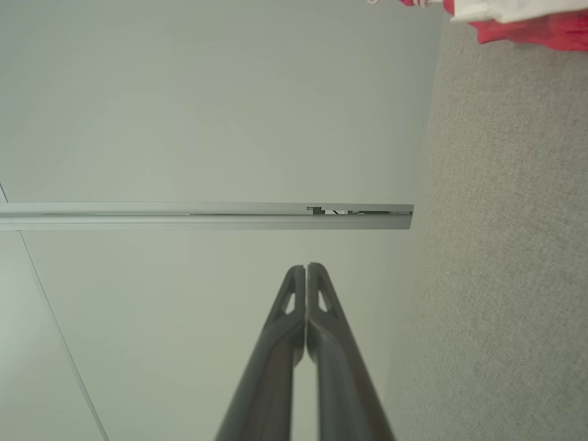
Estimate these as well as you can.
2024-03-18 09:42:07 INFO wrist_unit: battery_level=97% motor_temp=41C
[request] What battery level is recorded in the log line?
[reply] The recorded battery level is 97%.
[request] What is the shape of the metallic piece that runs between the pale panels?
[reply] A long, straight, narrow strip
[request] Let me know the depth of the spot at (x=584, y=163). I need it in cm. Return JSON.
[reply] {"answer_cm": 14}
[request] Judging from the image, how far is the point at (x=552, y=21) from the spot at (x=264, y=263)? I need it in cm. Return JSON.
[reply] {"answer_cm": 72}
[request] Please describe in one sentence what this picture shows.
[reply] The picture shows a two-fingered gripper in front of smooth pale panels with a metallic strip between them, beside a grey textured surface with crumpled red and white material at one corner.
[request] If I'm looking through this camera, how far away is the point at (x=552, y=21)? I need it in cm. Return JSON.
[reply] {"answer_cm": 14}
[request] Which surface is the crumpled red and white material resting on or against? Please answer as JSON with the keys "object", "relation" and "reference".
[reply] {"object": "crumpled red and white material", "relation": "on", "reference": "grey textured surface"}
[request] Identify the one closer to the camera: the spot at (x=433, y=376) or the spot at (x=232, y=222). Return JSON.
[reply] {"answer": "spot at (x=433, y=376)"}
